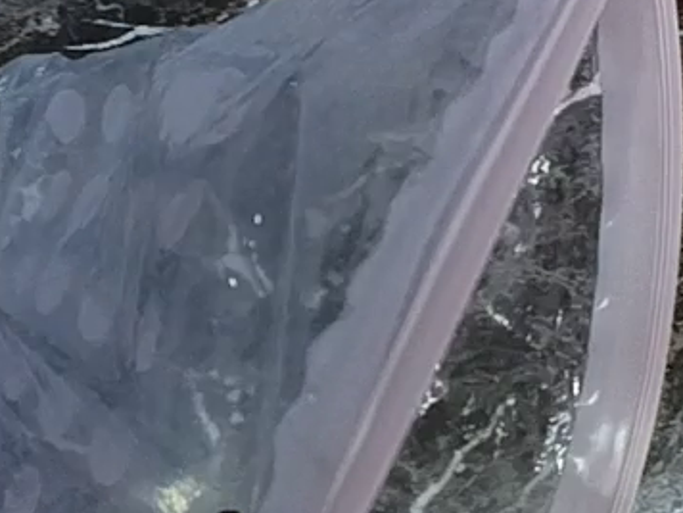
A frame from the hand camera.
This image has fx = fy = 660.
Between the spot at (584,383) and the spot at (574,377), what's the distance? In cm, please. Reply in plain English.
My estimate is 0.5 centimetres.

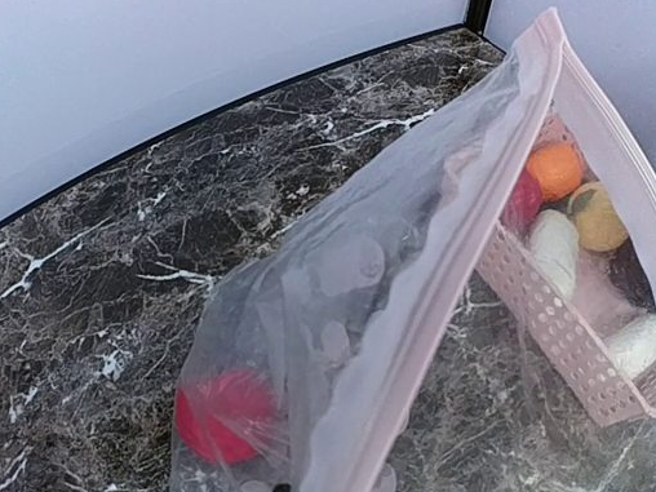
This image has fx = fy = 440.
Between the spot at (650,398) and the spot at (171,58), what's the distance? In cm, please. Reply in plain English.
My estimate is 60.9 centimetres.

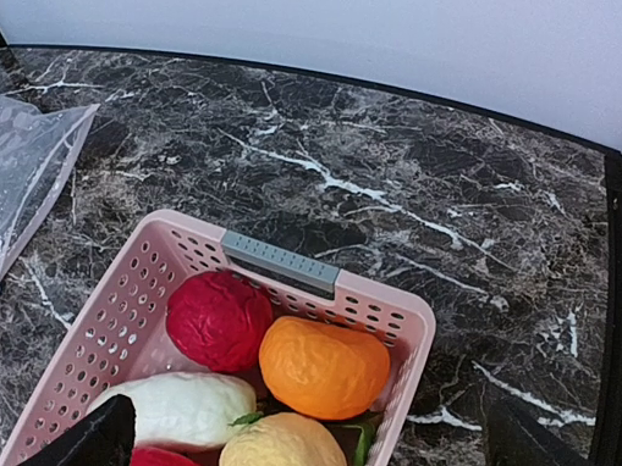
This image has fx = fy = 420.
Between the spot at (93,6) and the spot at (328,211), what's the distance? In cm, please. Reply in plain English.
My estimate is 53.2 centimetres.

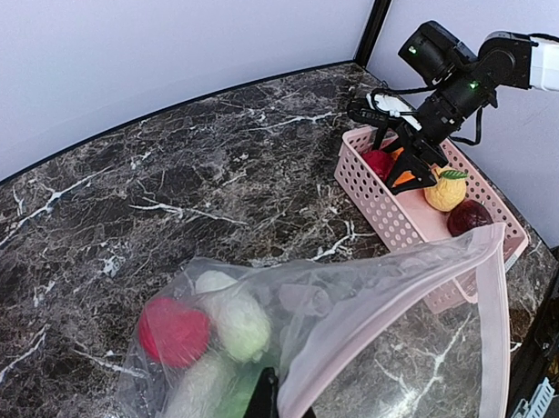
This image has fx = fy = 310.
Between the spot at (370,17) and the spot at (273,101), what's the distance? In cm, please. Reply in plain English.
My estimate is 40.9 centimetres.

